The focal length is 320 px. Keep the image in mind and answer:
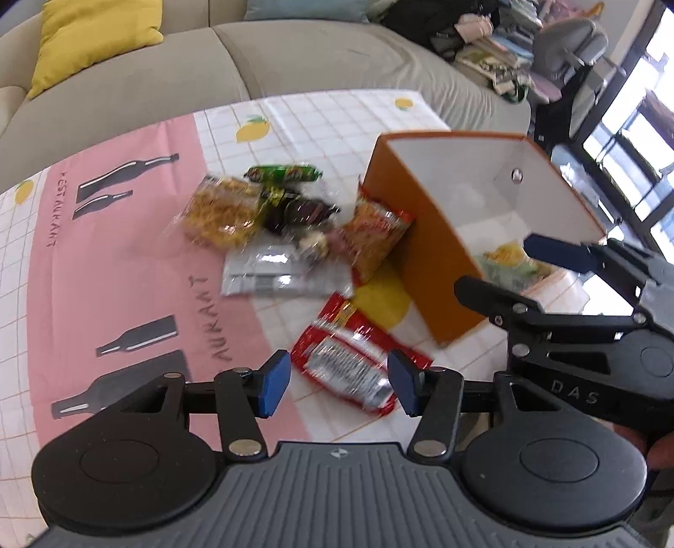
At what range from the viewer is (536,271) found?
0.321m

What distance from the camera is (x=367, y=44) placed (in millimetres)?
721

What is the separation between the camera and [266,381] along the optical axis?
3.99 inches

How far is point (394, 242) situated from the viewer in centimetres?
31.8

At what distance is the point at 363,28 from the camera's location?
2.686ft

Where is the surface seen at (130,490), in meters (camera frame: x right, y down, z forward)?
(-0.039, 0.040, 0.040)

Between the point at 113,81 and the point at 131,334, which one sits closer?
the point at 131,334

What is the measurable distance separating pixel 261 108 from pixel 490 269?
0.460 meters

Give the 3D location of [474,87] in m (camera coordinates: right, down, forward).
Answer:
(0.433, -0.620, 0.795)

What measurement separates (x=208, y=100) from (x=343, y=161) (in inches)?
12.17

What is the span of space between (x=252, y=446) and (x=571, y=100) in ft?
4.981

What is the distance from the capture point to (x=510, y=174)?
1.523ft

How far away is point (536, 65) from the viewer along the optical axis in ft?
2.933

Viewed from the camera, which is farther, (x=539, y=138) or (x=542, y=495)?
(x=539, y=138)

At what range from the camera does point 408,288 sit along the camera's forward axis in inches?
13.70

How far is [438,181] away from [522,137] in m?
0.174

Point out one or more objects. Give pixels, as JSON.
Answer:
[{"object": "grey office chair", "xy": [568, 41]}]

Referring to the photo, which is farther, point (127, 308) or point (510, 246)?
point (510, 246)
